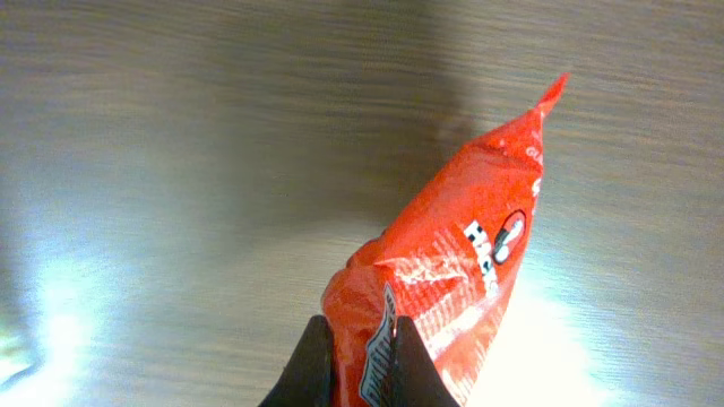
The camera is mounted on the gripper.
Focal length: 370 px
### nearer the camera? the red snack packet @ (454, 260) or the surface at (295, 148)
red snack packet @ (454, 260)

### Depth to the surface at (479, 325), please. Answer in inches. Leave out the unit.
4.7

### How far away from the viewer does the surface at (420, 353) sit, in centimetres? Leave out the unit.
6.8

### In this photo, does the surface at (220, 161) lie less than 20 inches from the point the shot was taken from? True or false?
True

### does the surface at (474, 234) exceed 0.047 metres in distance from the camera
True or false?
True

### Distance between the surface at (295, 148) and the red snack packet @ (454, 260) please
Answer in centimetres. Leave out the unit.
11.5

